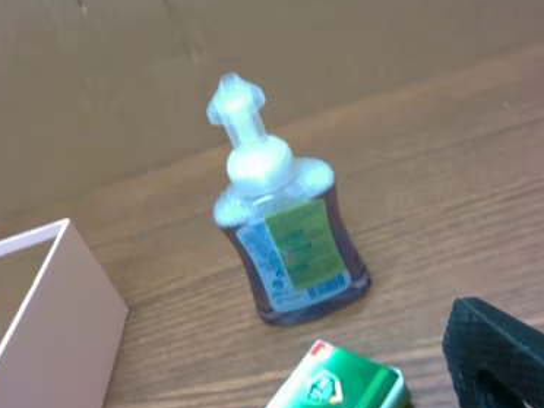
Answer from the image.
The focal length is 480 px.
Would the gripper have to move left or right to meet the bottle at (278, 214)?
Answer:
Right
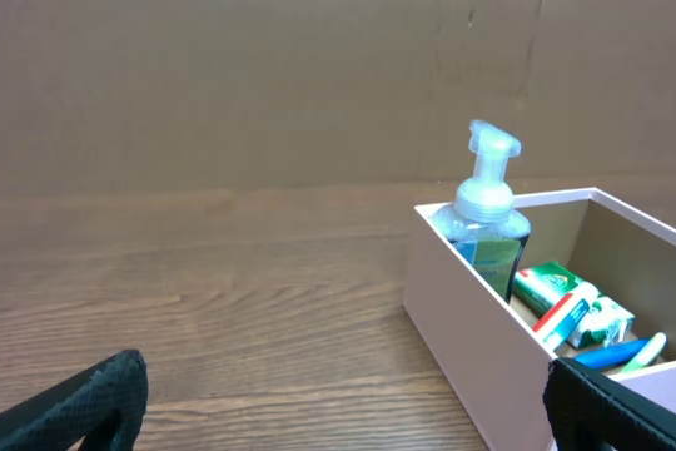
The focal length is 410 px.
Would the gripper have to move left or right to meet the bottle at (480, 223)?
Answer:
Right
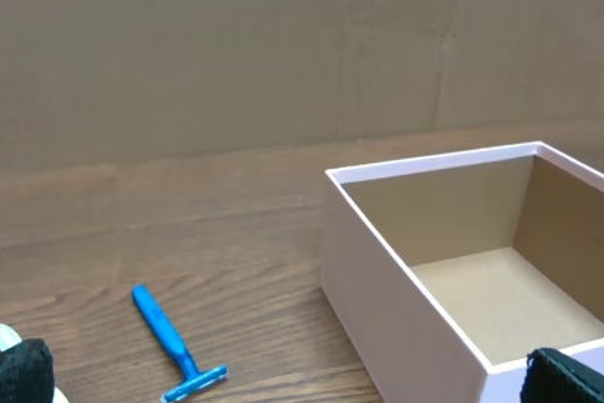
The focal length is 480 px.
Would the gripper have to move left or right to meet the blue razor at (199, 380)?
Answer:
Left
